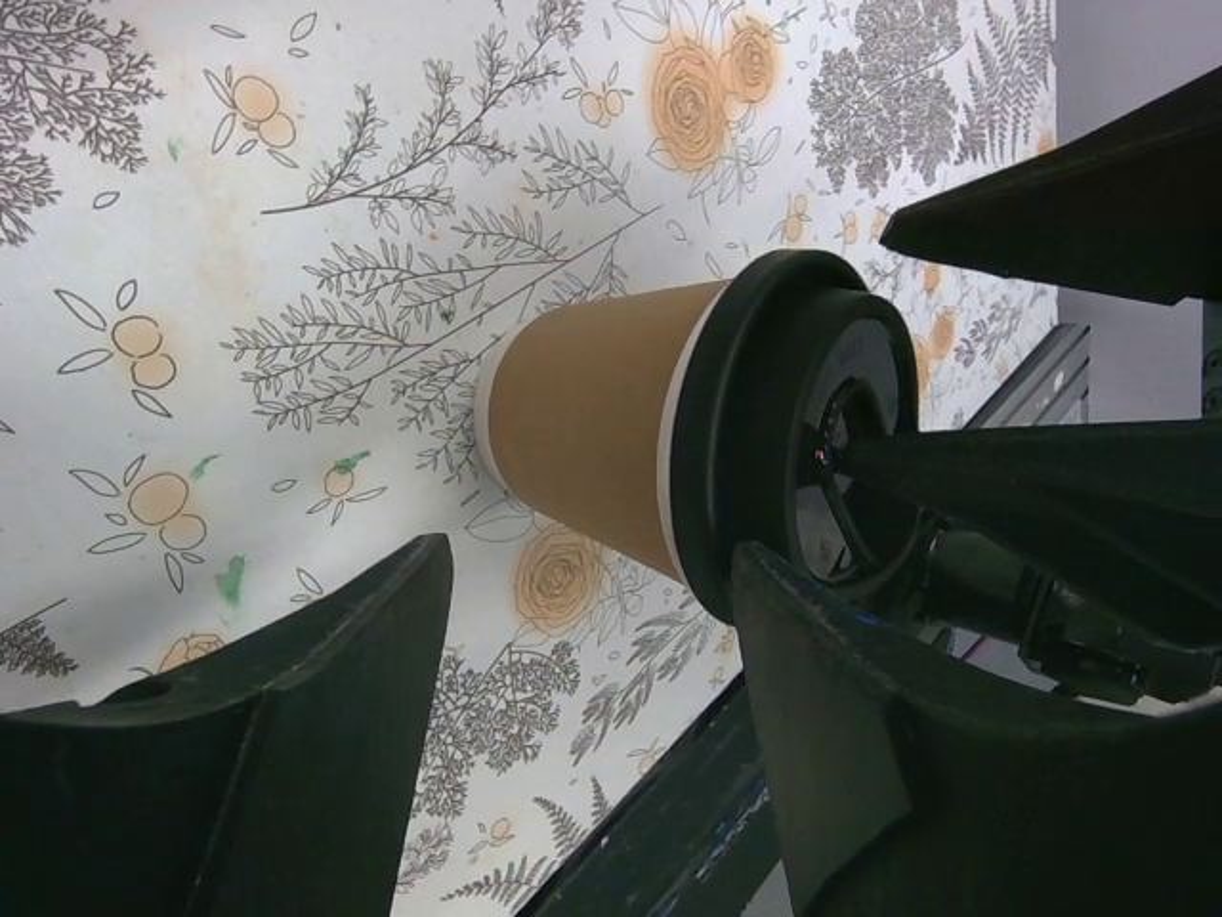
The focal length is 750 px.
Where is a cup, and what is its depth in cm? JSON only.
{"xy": [673, 421], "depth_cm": 14.9}
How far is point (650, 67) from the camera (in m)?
0.25
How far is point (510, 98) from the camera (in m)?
0.22
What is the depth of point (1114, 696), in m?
0.36
